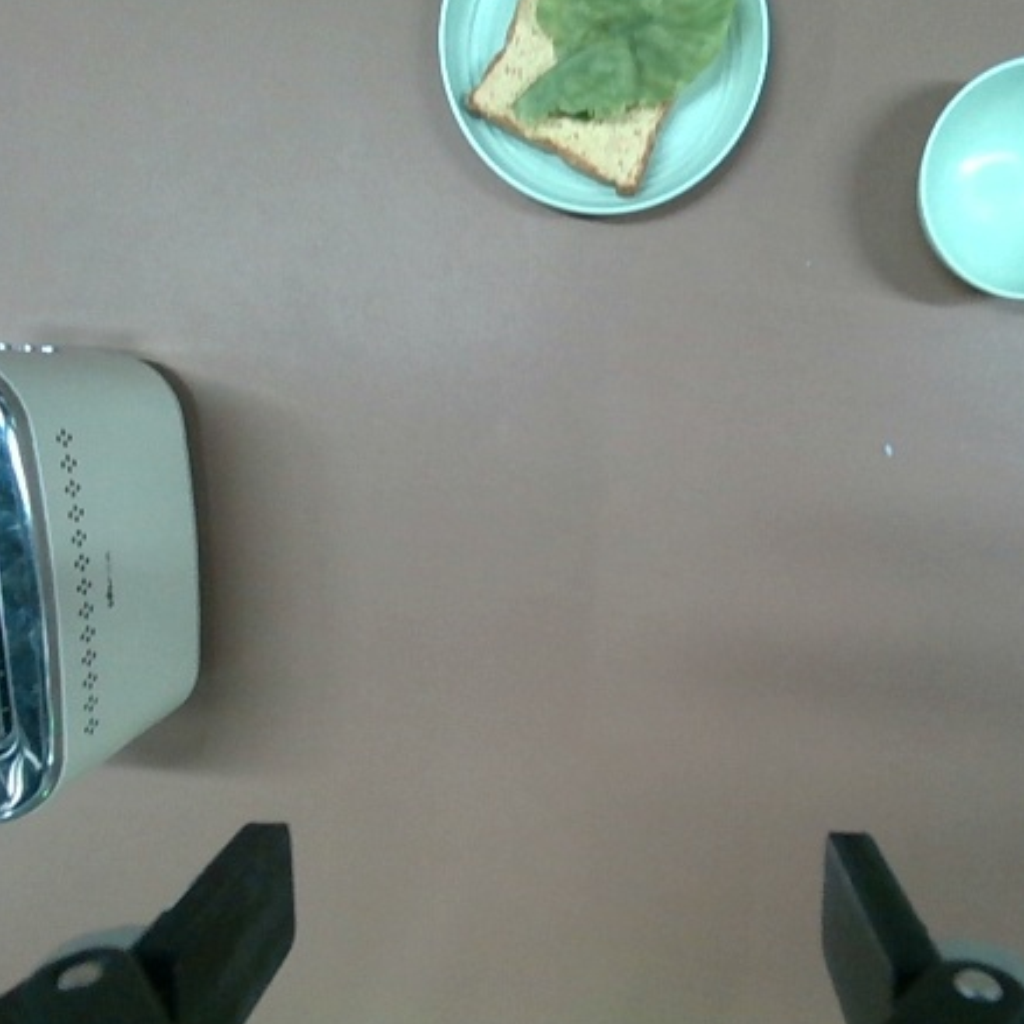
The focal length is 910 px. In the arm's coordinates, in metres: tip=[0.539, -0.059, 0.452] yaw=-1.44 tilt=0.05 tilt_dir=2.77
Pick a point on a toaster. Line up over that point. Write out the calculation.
Toaster: pixel (31, 588)
Spot straight below the gripper: (618, 541)
Error right in the picture: about -0.291 m
Error up in the picture: about 0.006 m, after correcting for the viewing angle (in raw pixels, the point is below the landing spot)
Picture right, in the arm's axes = (cos(yaw), sin(yaw)) = (cos(-1.44), sin(-1.44)) = (0.130, -0.991)
Picture up, in the arm's axes = (-sin(yaw), cos(yaw)) = (0.991, 0.130)
Move = error right * picture right + error up * picture up = -0.291 * (0.130, -0.991) + 0.006 * (0.991, 0.130) = (-0.032, 0.289) m
New position = tip + move = (0.539, -0.059) + (-0.032, 0.289) = (0.507, 0.230) m
Distance to move = sqrt((-0.032)^2 + 0.289^2) = 0.291 m
Lined up to begin with (within 0.02 m)? 0.291 >= 0.02, so no
